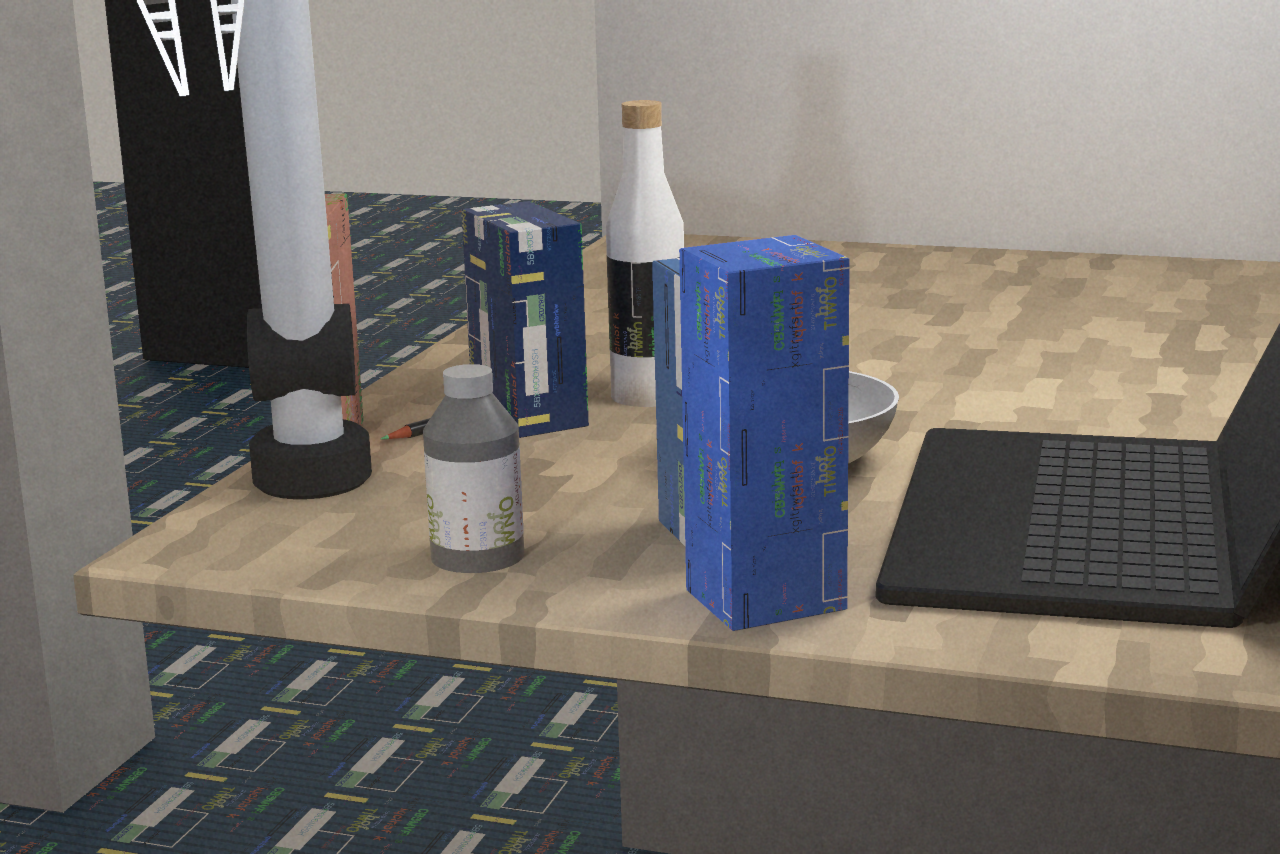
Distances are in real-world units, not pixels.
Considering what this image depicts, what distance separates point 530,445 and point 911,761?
936mm

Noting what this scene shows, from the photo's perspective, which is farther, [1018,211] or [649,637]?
[1018,211]

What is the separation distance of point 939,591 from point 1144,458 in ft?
0.913

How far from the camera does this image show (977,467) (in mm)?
1357

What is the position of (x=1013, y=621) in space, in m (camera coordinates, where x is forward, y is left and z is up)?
(1.139, -0.213, -0.111)

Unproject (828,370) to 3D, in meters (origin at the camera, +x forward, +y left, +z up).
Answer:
(1.111, -0.105, 0.031)

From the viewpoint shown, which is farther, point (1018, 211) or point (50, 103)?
point (50, 103)

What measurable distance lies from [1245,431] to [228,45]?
326.2 cm

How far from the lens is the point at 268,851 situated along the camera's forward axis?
2.407m

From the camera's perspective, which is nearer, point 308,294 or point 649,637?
point 649,637

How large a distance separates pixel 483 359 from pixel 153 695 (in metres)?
1.492

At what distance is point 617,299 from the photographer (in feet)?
5.025

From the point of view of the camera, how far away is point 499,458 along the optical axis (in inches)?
47.81

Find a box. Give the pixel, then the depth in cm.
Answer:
(765, 428), 110.6 cm

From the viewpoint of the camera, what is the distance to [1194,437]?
1443 millimetres

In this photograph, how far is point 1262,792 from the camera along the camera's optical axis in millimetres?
2115

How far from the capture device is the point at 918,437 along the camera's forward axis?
145.9cm

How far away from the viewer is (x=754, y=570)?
1.129 meters
